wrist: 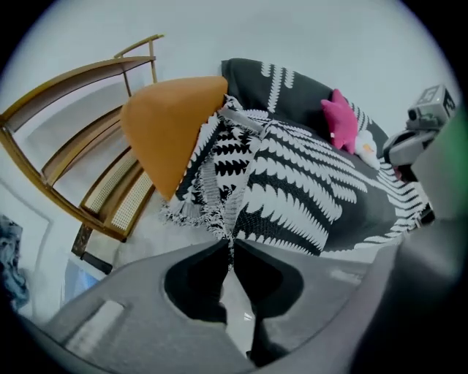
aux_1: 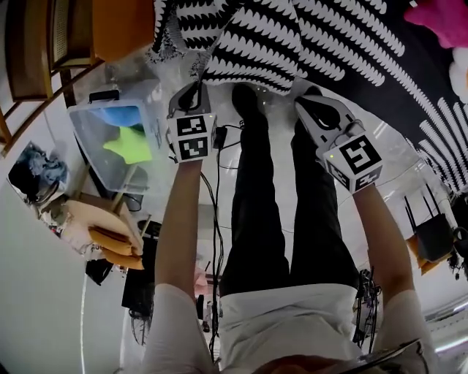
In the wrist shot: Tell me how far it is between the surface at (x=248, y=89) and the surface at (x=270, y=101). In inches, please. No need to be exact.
About 5 inches, straight-line.
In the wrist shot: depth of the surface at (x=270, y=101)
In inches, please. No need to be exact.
20 inches from the camera.
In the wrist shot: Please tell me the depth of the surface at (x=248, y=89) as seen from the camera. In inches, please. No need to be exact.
Roughly 19 inches.
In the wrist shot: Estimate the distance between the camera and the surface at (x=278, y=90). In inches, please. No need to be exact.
Approximately 18 inches.
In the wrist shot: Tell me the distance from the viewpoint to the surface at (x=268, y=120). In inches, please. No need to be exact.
About 19 inches from the camera.
